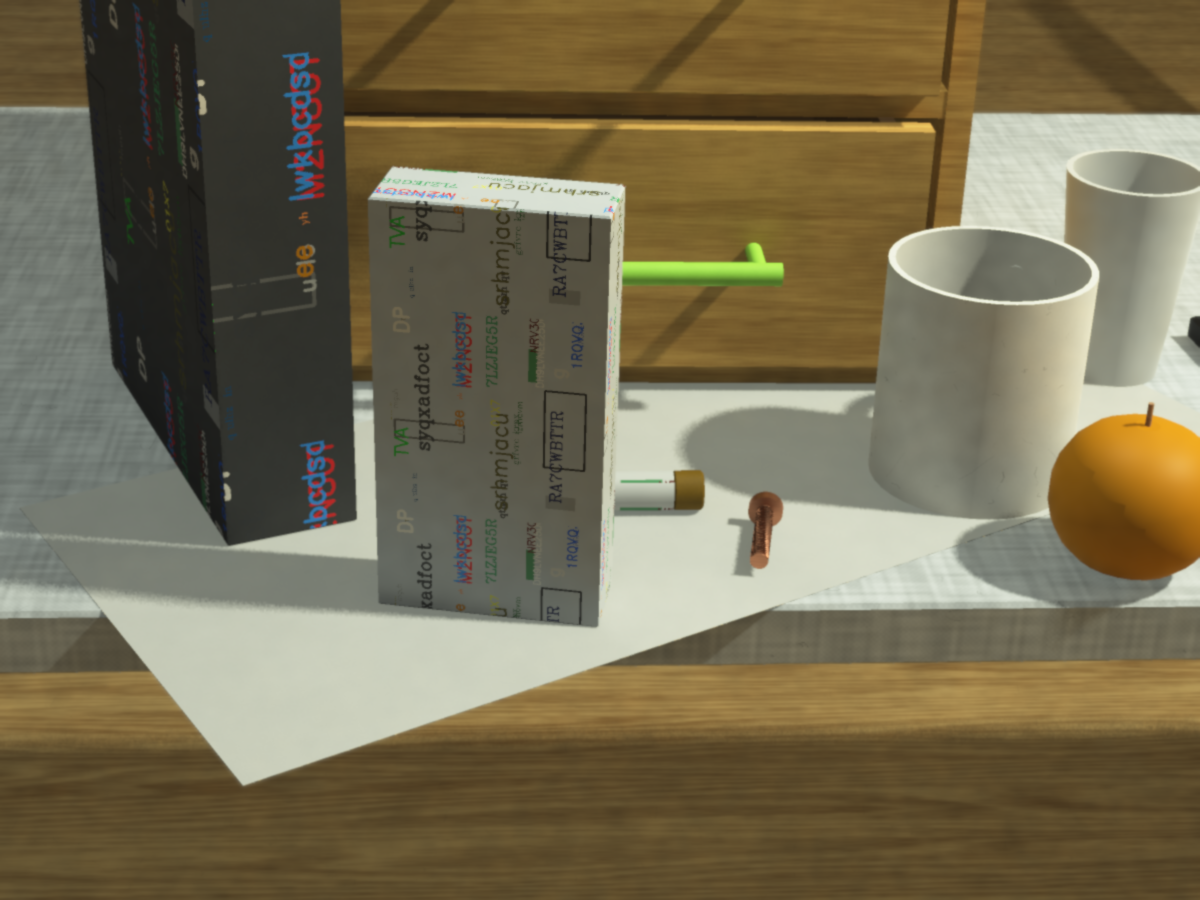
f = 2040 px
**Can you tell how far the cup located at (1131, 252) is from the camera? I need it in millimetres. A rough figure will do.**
approximately 994 millimeters

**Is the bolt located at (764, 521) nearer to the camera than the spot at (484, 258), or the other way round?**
the spot at (484, 258)

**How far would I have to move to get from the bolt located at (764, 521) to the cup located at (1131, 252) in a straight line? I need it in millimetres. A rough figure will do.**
approximately 255 millimeters

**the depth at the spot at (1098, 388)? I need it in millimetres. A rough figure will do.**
approximately 1033 millimeters

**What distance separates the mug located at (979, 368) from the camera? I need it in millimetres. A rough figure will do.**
approximately 875 millimeters

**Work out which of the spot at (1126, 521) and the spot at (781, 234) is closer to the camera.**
the spot at (1126, 521)

